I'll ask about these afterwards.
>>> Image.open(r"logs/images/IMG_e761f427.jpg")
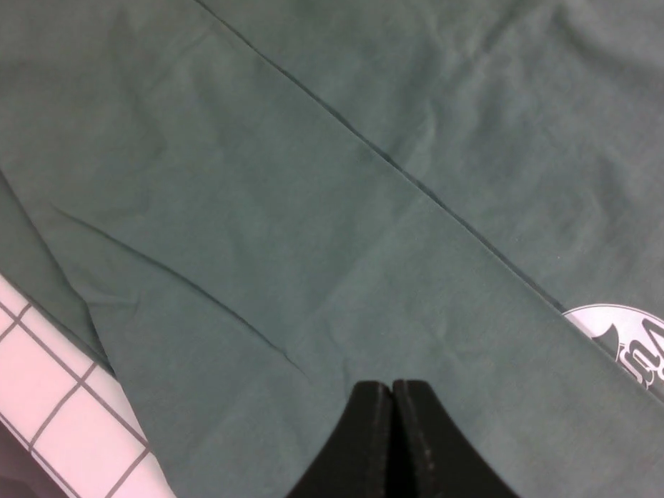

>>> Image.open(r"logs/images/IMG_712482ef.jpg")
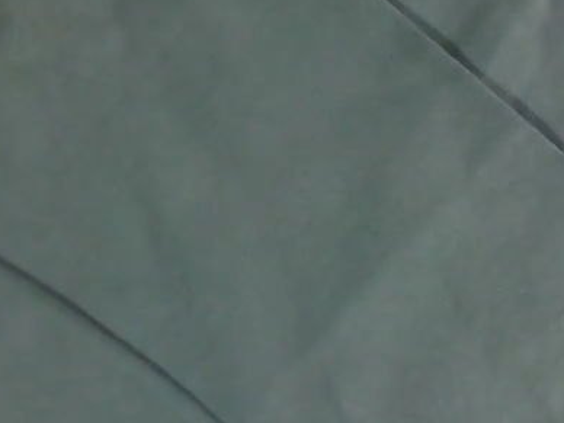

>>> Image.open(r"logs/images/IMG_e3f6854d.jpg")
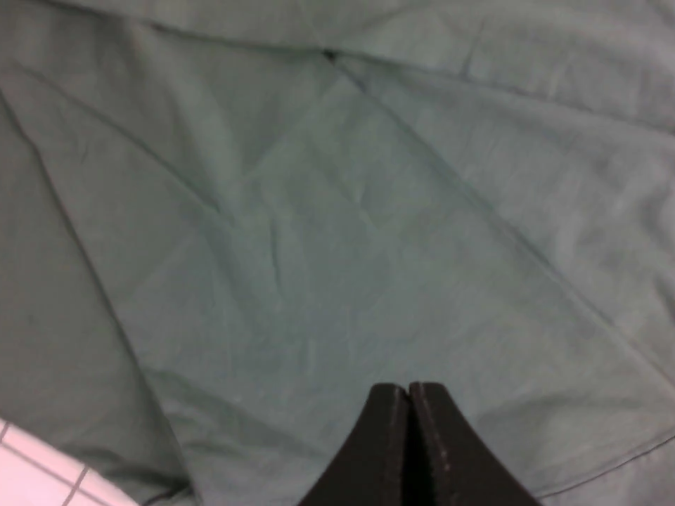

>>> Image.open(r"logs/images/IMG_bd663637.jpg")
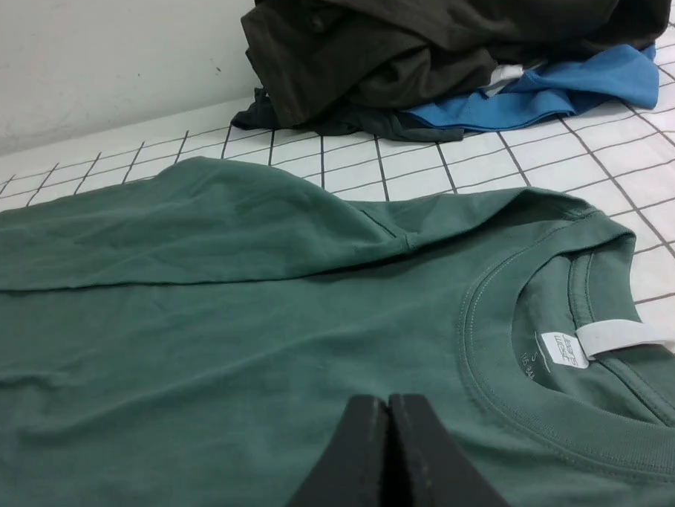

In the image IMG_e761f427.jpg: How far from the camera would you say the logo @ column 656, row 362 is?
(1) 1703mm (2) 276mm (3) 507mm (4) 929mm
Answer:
2
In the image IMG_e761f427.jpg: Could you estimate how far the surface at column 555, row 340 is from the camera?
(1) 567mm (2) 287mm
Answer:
2
